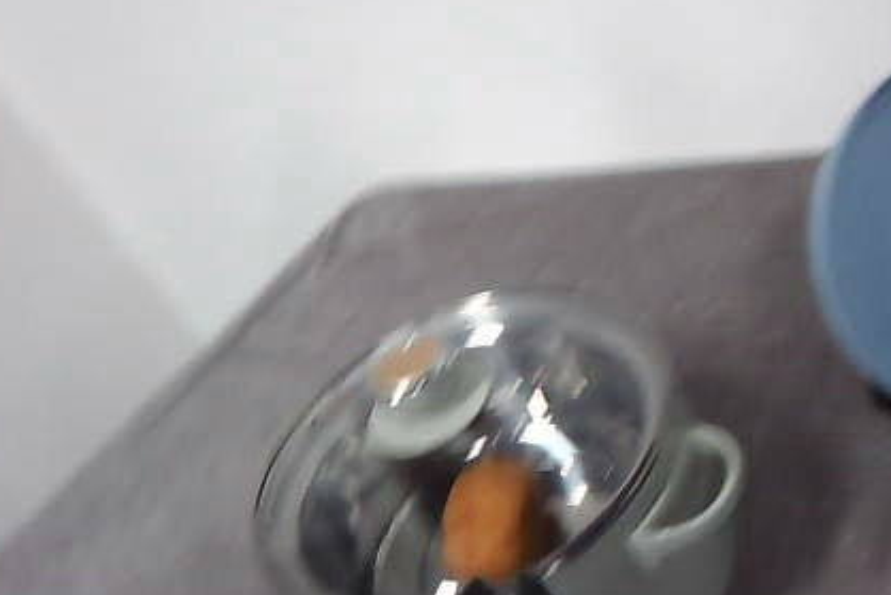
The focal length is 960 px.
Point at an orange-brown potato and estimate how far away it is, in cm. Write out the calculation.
Pixel: (497, 529)
Opposite edges: (444, 519), (544, 519)
Size in pixels = 544 - 444 = 100 px
True size ≈ 5.5 cm
Depth = focal length · true size / size in pixels = 960 · 5.5 / 100 = 52.8 cm
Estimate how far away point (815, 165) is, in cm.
81.1
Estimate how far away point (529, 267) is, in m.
0.879
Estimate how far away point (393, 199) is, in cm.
111.9
